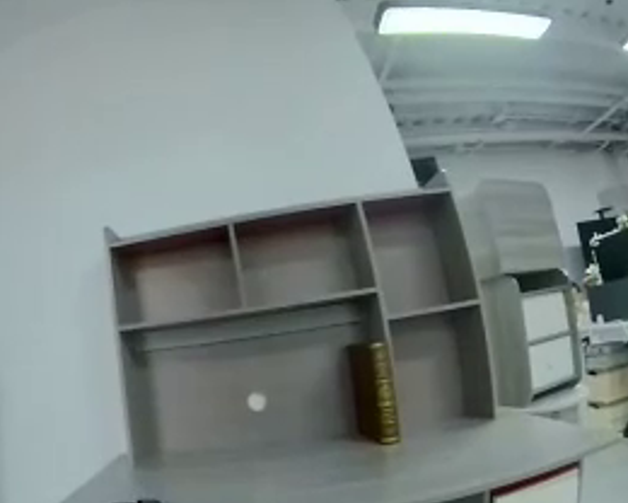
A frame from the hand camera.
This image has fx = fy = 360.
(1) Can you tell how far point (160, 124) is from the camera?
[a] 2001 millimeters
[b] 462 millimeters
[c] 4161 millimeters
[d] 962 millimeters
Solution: d
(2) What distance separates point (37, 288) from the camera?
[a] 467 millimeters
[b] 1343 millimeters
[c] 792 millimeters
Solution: c
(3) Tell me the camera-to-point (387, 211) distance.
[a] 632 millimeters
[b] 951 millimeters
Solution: b
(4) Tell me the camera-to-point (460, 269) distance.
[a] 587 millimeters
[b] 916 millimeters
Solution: b
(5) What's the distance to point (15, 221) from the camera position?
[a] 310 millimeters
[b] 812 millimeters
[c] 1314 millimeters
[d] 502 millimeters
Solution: b
